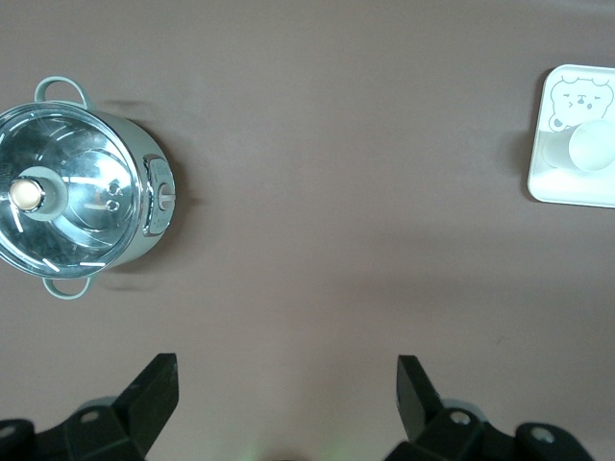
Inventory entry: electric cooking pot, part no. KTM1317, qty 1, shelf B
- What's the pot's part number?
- The pot's part number is KTM1317.
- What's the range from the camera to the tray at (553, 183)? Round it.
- 24 inches
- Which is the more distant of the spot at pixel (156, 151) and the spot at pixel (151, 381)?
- the spot at pixel (156, 151)
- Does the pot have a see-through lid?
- Yes, the pot's lid is see-through.
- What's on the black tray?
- The tray is white; a white round item.
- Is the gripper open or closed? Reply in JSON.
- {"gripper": "open"}
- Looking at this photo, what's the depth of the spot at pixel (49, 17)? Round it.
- 24 inches
